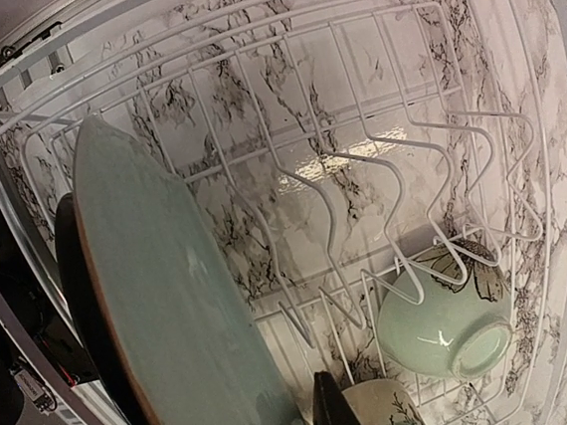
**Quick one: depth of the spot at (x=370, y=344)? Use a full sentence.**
The z-distance from the camera to the spot at (x=370, y=344) is 28.2 centimetres.

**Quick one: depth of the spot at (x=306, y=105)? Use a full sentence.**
The z-distance from the camera to the spot at (x=306, y=105) is 19.5 centimetres.

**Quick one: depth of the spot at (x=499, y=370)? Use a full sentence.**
The z-distance from the camera to the spot at (x=499, y=370) is 33.1 centimetres.

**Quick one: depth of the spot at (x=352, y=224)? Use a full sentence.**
The z-distance from the camera to the spot at (x=352, y=224) is 24.4 centimetres.

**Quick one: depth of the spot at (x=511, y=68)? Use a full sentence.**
The z-distance from the camera to the spot at (x=511, y=68) is 22.1 centimetres.

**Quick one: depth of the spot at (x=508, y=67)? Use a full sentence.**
The z-distance from the camera to the spot at (x=508, y=67) is 22.1 centimetres.

